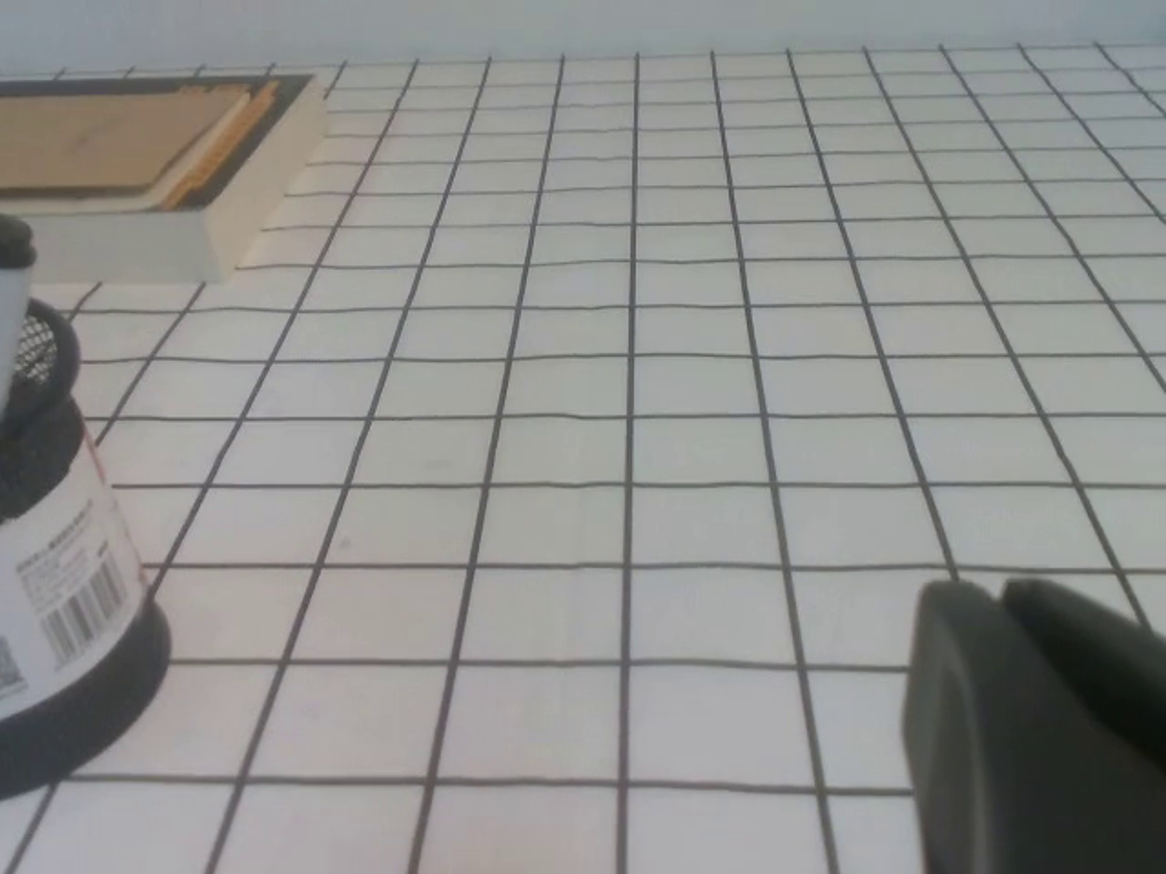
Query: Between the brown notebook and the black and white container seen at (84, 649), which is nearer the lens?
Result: The black and white container
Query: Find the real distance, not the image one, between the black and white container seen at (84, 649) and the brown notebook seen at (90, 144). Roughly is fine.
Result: Around 13 inches
